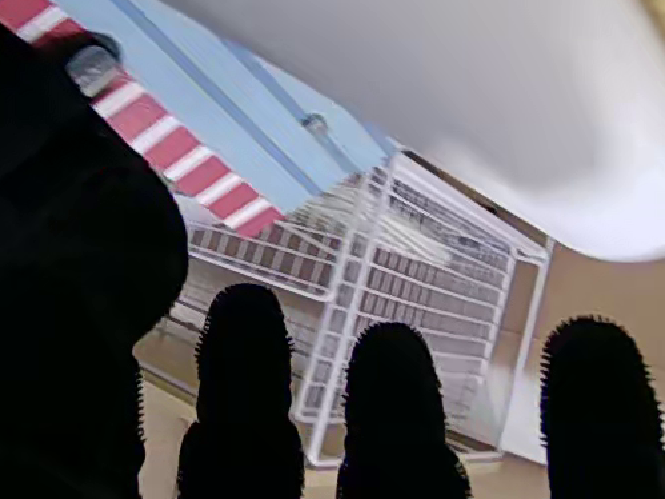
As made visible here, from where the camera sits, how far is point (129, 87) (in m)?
0.25

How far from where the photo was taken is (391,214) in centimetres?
42.4

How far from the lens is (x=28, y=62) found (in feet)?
0.75

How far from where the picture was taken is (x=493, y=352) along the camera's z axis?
57.8 centimetres

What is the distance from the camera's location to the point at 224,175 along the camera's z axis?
0.952 feet
